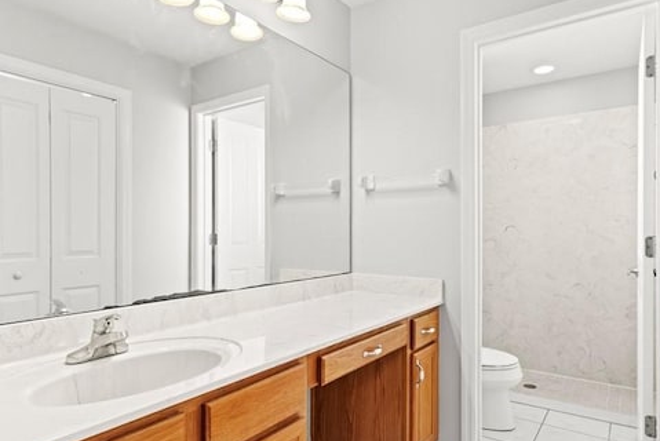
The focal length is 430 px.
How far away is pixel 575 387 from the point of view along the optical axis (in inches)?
112

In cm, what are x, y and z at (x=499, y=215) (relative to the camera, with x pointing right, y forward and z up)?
(136, 337, 4)

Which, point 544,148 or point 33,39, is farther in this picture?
point 544,148

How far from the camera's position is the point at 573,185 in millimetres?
3034

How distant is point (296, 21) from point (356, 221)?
997 millimetres

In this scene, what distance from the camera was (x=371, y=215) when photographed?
227 centimetres

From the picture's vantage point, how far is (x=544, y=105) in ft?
10.5

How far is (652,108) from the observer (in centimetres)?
160

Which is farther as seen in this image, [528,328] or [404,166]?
[528,328]

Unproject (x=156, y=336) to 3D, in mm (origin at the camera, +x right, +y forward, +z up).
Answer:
(-558, 1435, -380)

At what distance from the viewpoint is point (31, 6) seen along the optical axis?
1.31 m

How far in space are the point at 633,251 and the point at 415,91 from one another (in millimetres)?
1944

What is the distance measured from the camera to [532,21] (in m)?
1.82

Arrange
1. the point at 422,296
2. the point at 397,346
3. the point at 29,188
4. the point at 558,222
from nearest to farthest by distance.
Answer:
the point at 29,188 < the point at 397,346 < the point at 422,296 < the point at 558,222

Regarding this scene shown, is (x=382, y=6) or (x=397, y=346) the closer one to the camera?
(x=397, y=346)

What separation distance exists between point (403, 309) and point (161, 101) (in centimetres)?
120

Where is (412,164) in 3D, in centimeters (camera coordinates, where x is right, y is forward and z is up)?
(41, 213, 27)

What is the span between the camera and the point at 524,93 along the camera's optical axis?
3316 millimetres

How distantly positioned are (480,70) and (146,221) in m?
1.56

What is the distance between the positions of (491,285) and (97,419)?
10.2 feet

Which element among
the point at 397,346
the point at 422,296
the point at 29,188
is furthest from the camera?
the point at 422,296

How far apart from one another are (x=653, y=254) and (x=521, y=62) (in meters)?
1.76

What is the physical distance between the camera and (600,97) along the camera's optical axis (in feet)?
9.78
